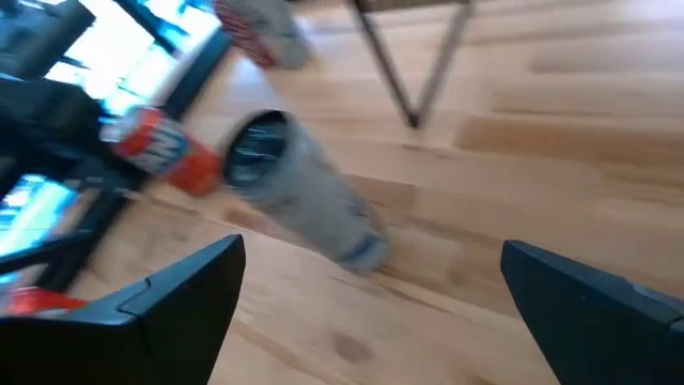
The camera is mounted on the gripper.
<question>What's the sideways correction so the jaws line up with the canned beverage at (x=281, y=174)? I need it in inches.</question>
<answer>Roughly 1.8 inches to the left for the canned beverage at (x=281, y=174).</answer>
<question>In the left-right direction, how far is the can at (x=145, y=137) from the fingers? I need it in inches.</question>
<answer>Roughly 9.1 inches to the left for the can at (x=145, y=137).</answer>
<question>How much farther forward along the gripper's axis is the can at (x=145, y=137) than the fingertips? I need it in inches.</question>
<answer>The can at (x=145, y=137): 10.7 inches.</answer>
<question>how much further does the gripper need to advance to be level with the canned beverage at (x=281, y=174)
I need it in inches.</question>
<answer>3.1 inches.</answer>
